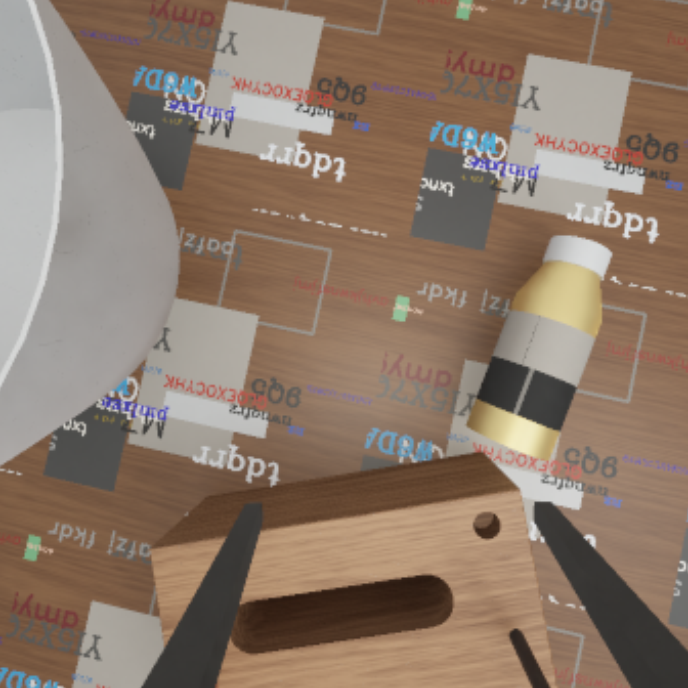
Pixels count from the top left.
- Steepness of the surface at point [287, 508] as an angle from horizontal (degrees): 90
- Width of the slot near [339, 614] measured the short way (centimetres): 2.1
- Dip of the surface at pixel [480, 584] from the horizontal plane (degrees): 0
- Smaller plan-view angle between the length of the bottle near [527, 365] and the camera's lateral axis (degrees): 69
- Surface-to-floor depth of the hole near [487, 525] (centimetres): 1.3
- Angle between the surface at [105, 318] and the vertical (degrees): 10
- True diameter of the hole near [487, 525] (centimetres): 1.1
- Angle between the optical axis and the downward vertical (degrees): 4
